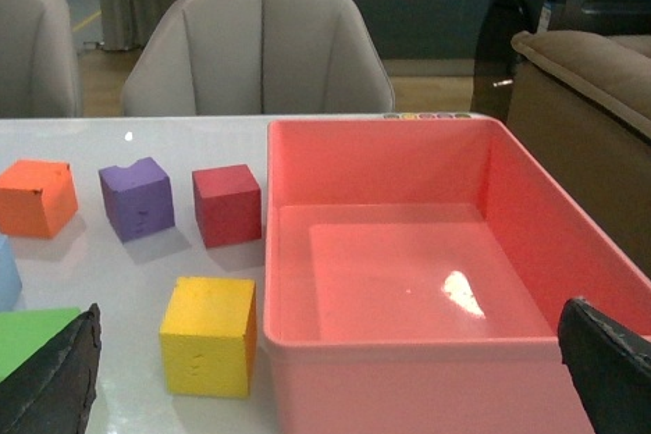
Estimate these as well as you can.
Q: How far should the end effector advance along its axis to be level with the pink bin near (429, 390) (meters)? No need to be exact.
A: Approx. 0.15 m
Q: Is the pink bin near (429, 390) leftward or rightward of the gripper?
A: Right
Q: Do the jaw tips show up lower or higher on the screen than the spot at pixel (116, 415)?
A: Higher
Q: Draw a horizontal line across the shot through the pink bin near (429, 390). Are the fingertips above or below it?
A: Above
